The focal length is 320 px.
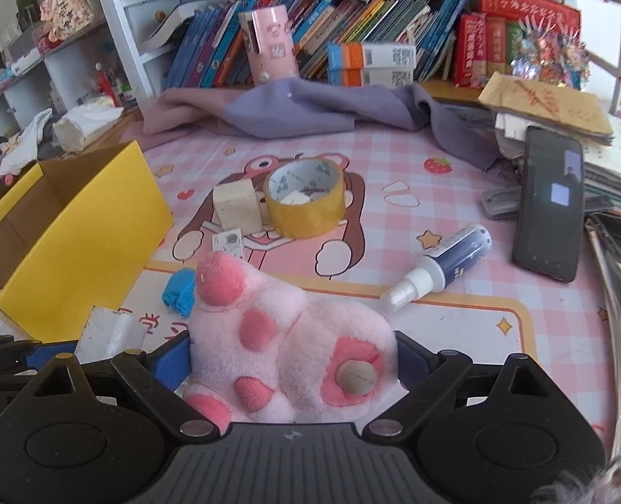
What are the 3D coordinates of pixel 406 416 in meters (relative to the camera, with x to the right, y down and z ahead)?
(0.021, 0.035, 0.060)

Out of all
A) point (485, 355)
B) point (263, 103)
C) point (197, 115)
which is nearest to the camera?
point (485, 355)

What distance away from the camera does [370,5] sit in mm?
420

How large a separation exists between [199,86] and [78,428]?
0.74 metres

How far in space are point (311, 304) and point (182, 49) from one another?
2.312 feet

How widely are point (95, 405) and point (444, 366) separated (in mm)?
90

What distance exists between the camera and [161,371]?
9.5 cm

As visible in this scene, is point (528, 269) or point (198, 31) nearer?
point (528, 269)

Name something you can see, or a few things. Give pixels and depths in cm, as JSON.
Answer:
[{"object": "black phone", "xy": [550, 205], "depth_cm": 25.7}, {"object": "pink plush paw toy", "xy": [285, 347], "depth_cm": 11.4}, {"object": "purple cloth", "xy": [302, 110], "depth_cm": 45.6}, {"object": "pink cup", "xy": [272, 47], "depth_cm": 46.2}, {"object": "spray bottle", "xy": [440, 269], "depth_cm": 24.1}]

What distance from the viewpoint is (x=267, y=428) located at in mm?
55

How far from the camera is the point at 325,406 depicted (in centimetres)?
10.7

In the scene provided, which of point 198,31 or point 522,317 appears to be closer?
point 522,317

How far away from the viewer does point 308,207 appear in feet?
0.98

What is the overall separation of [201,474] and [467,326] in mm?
245

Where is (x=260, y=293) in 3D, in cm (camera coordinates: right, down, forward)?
(-1.9, 1.6, 12.0)

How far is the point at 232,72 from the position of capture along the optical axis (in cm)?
58.9

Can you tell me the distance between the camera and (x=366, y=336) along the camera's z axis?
0.11m

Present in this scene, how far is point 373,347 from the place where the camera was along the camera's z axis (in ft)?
0.36
